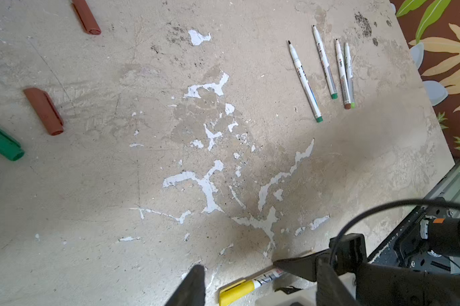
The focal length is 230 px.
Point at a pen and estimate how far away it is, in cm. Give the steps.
Pixel: (317, 35)
Endpoints: (314, 25), (335, 99)
Apparent size = √((335 − 314)² + (99 − 25)²) = 77 px
Real size ≈ 13.1 cm
Distance = focal length × real size ÷ apparent size = 230 × 13.1 ÷ 77 = 39.1 cm
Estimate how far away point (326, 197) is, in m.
0.350
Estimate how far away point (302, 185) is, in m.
0.333
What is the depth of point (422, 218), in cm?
44.0
